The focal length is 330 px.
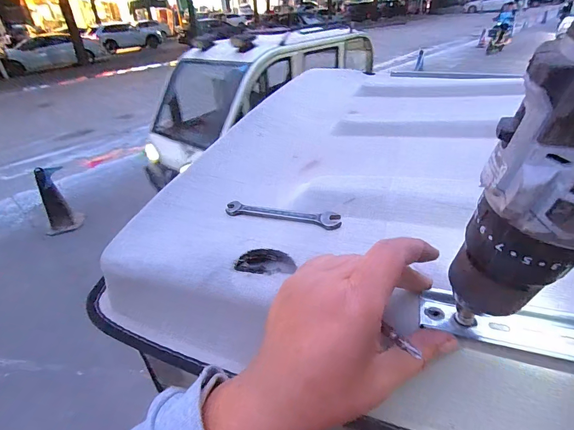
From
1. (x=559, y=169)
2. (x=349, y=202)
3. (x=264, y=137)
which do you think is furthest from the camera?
(x=264, y=137)

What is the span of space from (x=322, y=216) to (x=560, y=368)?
0.199 metres

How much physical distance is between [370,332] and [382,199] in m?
0.170

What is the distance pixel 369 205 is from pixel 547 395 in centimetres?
18.5

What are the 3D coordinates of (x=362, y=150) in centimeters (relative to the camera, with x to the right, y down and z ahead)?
(10.8, -9.2, 47.0)

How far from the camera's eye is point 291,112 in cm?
57.8

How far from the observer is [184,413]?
8.02 inches

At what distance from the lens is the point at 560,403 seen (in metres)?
0.198

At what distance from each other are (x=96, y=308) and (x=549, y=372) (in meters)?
0.366

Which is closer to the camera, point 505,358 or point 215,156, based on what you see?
point 505,358

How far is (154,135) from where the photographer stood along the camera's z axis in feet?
8.669

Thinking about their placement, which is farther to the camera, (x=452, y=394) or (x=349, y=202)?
(x=349, y=202)

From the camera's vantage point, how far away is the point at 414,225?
295 mm

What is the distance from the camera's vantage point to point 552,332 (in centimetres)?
20.6

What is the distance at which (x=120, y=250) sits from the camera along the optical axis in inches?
12.04

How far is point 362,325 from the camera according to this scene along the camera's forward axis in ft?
0.571

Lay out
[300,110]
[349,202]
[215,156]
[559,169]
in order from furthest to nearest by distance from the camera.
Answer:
[300,110], [215,156], [349,202], [559,169]

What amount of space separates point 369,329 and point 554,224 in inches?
3.77

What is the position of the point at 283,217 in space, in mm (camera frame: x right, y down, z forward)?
(-3, 2, 324)

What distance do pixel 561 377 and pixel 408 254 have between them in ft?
0.406

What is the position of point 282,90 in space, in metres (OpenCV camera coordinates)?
(-0.010, -0.256, 0.672)

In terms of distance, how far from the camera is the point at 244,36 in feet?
8.350

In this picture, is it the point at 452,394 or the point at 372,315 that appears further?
the point at 452,394
